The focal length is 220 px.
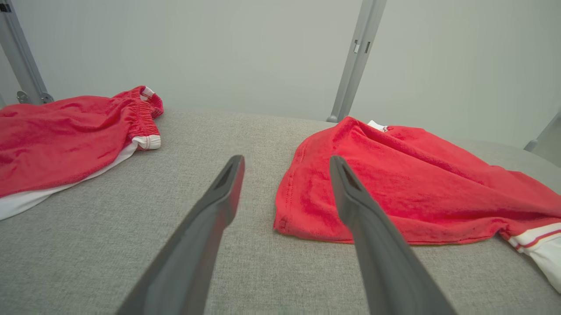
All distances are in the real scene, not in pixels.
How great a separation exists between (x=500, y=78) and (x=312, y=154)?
2.986 feet

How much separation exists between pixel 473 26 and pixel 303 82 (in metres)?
0.536

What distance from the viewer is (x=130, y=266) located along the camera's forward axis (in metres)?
0.166

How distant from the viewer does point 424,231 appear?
0.686 feet

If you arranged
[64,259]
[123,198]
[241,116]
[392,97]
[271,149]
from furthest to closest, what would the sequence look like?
[392,97], [241,116], [271,149], [123,198], [64,259]

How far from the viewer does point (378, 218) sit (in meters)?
0.073

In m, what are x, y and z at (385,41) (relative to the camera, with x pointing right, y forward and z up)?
(0.321, 0.643, 0.335)

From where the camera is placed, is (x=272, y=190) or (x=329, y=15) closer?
(x=272, y=190)

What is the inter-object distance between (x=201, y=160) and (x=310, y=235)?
16.4 cm

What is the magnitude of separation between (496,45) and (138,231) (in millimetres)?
1030

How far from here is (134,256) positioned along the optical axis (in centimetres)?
17.2

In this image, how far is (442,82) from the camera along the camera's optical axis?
725mm

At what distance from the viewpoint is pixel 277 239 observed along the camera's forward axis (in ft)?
0.660

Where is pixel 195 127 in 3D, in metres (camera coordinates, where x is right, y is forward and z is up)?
(-0.136, 0.345, 0.037)

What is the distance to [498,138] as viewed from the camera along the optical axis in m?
0.869

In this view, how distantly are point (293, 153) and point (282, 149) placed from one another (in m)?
0.019

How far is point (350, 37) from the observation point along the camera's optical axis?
63.7 centimetres

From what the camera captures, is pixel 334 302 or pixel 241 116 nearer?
pixel 334 302

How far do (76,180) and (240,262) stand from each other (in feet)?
0.642

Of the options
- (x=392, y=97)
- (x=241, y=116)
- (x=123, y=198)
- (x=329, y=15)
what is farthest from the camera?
(x=392, y=97)

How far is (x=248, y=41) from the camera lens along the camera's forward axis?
1.990 ft

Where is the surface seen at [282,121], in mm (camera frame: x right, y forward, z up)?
(4, 408, 55)

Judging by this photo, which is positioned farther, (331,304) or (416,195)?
(416,195)
